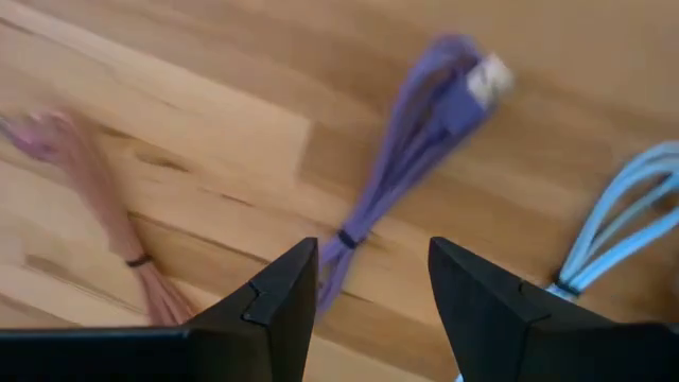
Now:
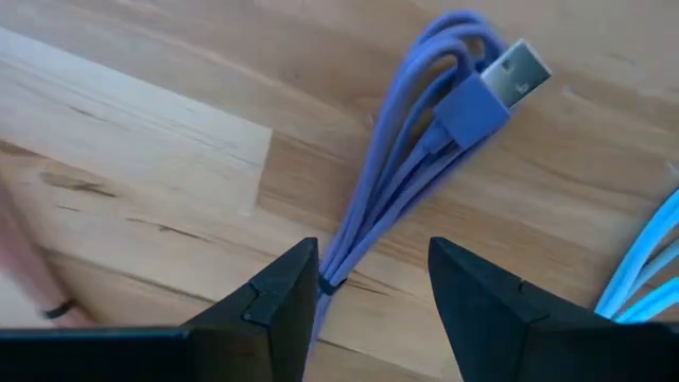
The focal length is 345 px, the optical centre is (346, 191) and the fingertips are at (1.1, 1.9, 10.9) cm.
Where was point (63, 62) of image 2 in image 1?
[156, 66]
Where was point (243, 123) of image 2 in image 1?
[289, 115]
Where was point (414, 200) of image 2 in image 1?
[418, 176]
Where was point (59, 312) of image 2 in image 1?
[137, 263]
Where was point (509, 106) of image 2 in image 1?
[486, 106]
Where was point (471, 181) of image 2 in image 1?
[462, 162]
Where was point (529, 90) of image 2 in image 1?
[500, 93]
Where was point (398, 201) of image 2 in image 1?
[405, 177]
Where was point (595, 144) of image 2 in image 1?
[557, 134]
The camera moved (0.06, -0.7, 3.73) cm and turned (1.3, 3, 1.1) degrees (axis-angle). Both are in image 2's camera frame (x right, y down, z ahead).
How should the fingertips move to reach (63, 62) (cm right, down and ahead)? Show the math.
In image 1: (156, 66)
Lens distortion: small
Without the rotation = (156, 66) rotated by (-1.3, -3, -1.1) degrees = (131, 75)
Shift in x = 131 - 63 = 68 px
Pixels from centre = 131 - 346 = -215 px
Depth = (focal length * move right - pixels from centre * move ahead) / shift = (345 * 0.06 - (-215) * 3.73) / 68 = (20.7 - (-801.95)) / 68 = 822.65 / 68 = 12.1 cm
Right of the camera: about -10.1 cm
Down from the camera: about -4.6 cm
From the fingertips = (right, down, depth) - fingertips = (-10.1, -4.6, 12.1) - (1.1, 1.9, 10.9) = (-11.2, -6.5, 1.2) cm
Between the fingers? no
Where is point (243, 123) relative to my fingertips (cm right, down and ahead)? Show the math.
In image 1: (289, 115)
Lens distortion: small
Without the rotation = (289, 115) rotated by (-1.3, -3, -1.1) degrees = (269, 124)
Shift in x = 269 - 243 = 26 px
Pixels from centre = 269 - 346 = -77 px
Depth = (focal length * move right - pixels from centre * move ahead) / shift = (345 * 0.06 - (-77) * 3.73) / 26 = (20.7 - (-287.21)) / 26 = 307.91 / 26 = 11.8 cm
Right of the camera = (x - centre x) * depth / focal length = (243 - 346) * 11.8 / 345 = -3.5 cm
Down from the camera = (y - centre y) * depth / focal length = (123 - 191) * 11.8 / 345 = -2.3 cm
From the fingertips = (right, down, depth) - fingertips = (-3.5, -2.3, 11.8) - (1.1, 1.9, 10.9) = (-4.6, -4.2, 0.9) cm
Between the fingers? no
